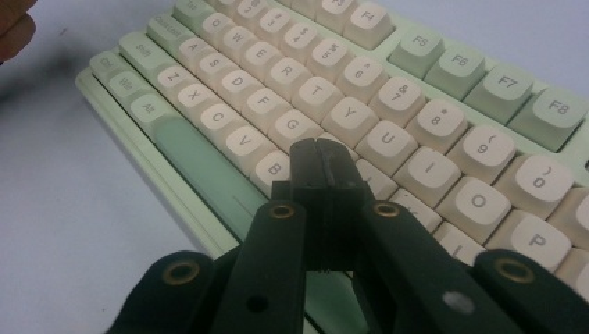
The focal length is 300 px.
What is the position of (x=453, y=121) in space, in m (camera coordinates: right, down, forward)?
(0.059, -0.017, 0.111)

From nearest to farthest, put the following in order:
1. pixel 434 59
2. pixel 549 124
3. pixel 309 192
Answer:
pixel 309 192, pixel 549 124, pixel 434 59

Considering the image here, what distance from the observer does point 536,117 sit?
107 millimetres

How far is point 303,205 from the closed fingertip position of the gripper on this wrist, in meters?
0.033

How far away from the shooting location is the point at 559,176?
0.097 m

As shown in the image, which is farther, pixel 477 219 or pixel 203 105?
pixel 203 105

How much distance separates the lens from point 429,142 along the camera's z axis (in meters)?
0.114

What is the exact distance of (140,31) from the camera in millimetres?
175

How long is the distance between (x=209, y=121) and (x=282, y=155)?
0.038m

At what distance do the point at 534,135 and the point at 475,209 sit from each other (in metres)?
0.039

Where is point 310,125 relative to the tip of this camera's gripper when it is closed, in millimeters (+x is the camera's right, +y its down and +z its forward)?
(-2, -23, 12)

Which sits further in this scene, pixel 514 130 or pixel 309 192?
pixel 514 130

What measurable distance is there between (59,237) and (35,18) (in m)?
0.197

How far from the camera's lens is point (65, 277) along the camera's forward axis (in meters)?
0.135

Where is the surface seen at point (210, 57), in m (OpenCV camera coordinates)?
(-0.042, -0.054, 0.151)

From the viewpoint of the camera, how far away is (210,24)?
16.3 centimetres

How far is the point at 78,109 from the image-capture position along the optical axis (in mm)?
183

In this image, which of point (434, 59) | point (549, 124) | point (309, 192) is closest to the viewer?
point (309, 192)

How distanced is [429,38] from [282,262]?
0.119 metres

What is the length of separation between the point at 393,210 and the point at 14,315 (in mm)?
163

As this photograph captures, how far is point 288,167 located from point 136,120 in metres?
0.080

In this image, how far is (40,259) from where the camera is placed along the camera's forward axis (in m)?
0.140

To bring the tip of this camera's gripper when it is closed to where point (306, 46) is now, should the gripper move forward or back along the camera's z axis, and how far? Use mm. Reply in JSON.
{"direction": "forward", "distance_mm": 29}

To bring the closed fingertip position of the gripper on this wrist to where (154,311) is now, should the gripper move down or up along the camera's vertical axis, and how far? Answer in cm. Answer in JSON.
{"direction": "down", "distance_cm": 1.7}

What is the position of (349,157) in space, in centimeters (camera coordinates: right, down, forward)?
(1.7, -0.3, 9.5)

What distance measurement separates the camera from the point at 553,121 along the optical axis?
105 millimetres
